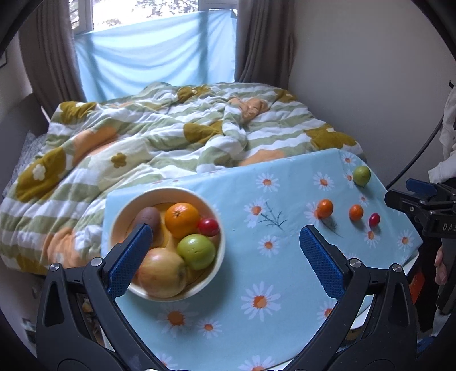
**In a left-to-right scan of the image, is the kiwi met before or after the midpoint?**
before

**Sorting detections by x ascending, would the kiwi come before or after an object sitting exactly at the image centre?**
before

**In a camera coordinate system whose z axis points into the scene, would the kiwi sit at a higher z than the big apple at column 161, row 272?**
yes

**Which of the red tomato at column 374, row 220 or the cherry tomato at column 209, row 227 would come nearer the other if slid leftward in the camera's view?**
the red tomato

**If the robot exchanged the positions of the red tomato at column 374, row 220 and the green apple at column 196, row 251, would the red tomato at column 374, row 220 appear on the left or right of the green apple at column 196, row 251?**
left

